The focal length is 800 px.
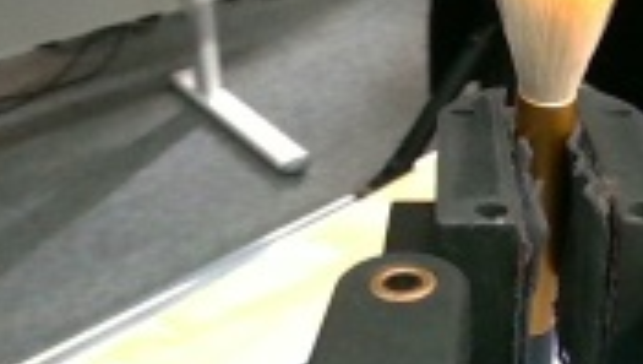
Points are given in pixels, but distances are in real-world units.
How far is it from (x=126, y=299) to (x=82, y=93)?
74.6 cm

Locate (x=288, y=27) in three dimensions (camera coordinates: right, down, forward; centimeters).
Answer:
(-8.6, -43.7, 227.9)

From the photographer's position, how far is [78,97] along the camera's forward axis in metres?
2.00

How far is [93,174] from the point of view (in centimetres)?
175.1

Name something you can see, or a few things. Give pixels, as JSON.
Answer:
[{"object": "brush", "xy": [552, 60]}]

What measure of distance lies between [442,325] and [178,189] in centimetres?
165.6

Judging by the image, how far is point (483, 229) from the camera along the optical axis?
78 millimetres

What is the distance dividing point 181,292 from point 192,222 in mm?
190

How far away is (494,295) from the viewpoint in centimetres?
7.9

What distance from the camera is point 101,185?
1718 millimetres

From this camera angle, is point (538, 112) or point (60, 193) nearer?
point (538, 112)

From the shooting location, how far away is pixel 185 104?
1.96 meters

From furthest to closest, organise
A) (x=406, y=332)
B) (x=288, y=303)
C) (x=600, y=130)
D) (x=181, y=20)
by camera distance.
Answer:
1. (x=181, y=20)
2. (x=288, y=303)
3. (x=600, y=130)
4. (x=406, y=332)

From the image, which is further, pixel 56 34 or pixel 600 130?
pixel 56 34

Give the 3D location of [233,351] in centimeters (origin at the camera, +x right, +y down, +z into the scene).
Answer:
(-5.0, 10.1, 50.1)

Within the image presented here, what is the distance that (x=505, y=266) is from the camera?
3.08 inches

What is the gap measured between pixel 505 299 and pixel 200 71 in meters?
1.83

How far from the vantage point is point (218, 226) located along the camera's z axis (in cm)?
158.7
